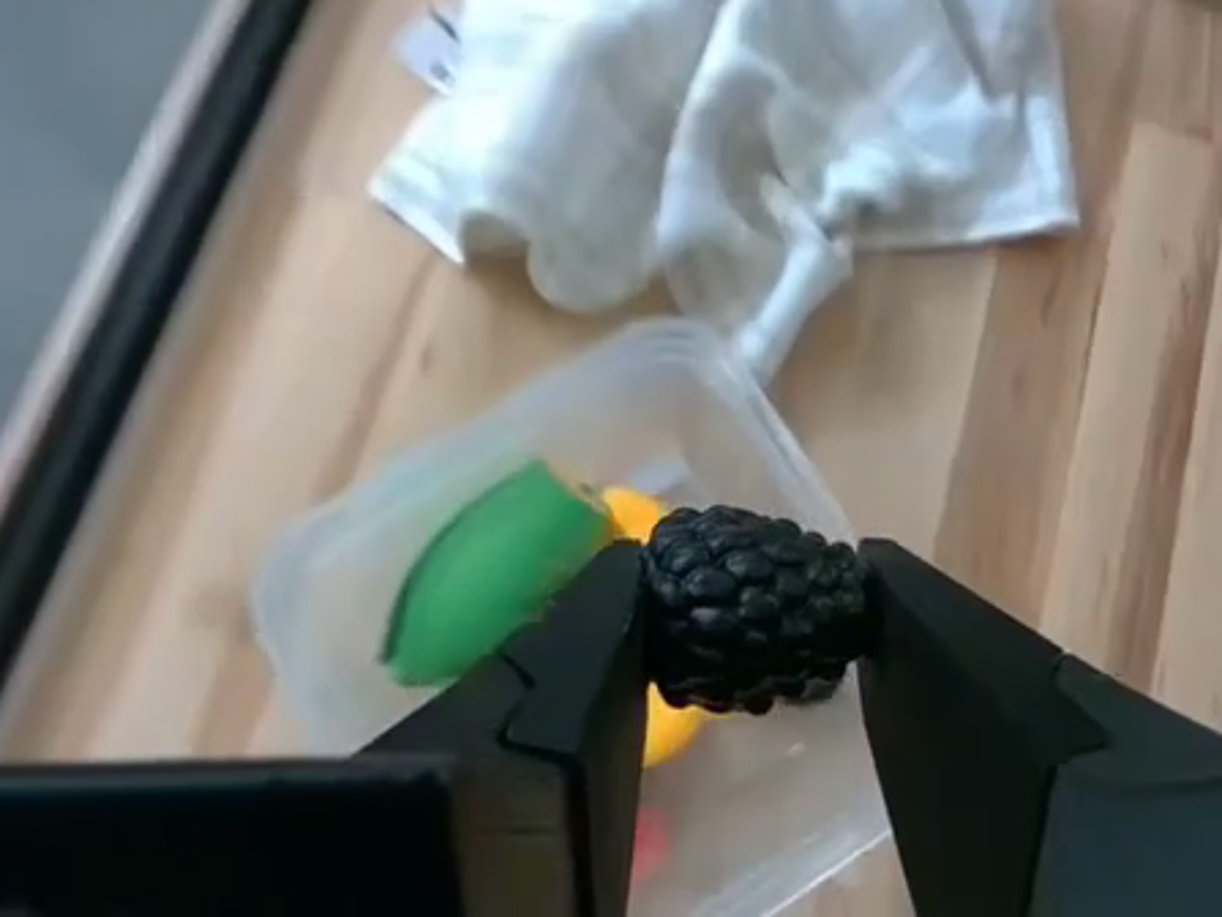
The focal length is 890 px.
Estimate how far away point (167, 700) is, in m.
0.329
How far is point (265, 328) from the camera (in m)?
0.365
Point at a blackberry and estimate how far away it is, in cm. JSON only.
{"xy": [762, 590], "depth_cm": 9.3}
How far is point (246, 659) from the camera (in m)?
0.332
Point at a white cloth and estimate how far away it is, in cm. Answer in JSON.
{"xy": [743, 107], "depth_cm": 33.3}
